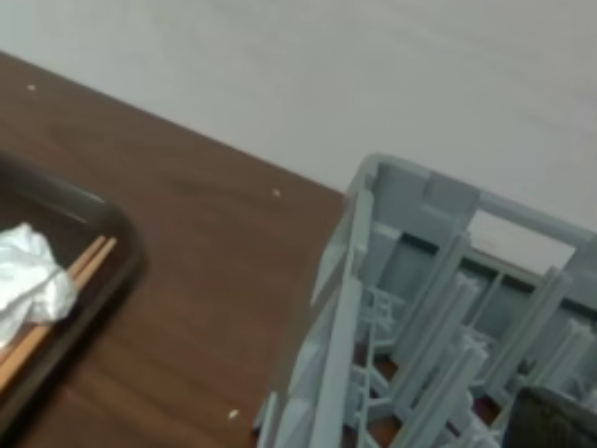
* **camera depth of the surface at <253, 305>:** 44.9 cm
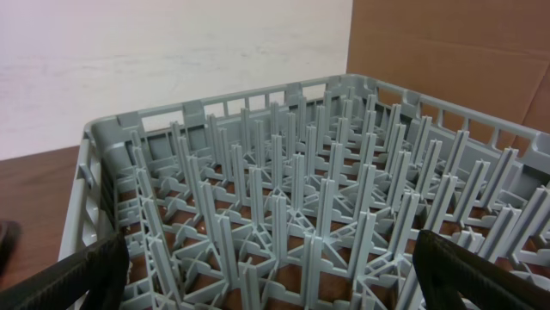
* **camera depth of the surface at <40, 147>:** 50.5 cm
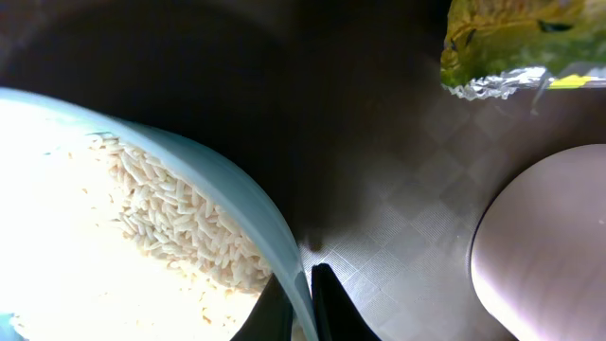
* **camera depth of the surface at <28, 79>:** 8.7 cm
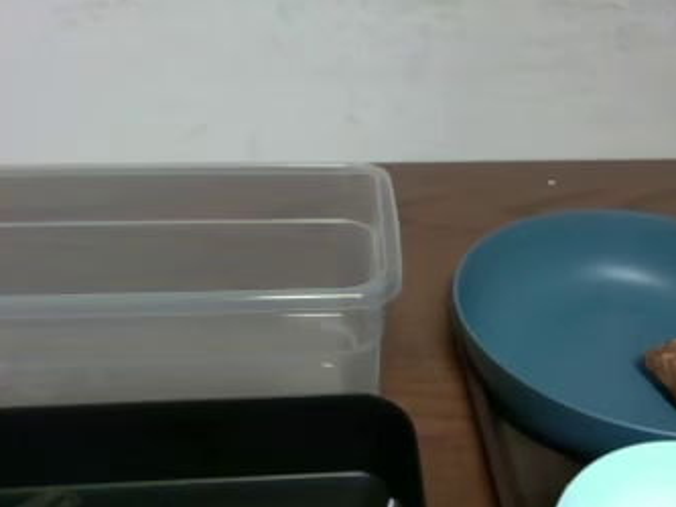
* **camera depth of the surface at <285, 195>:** 37.5 cm
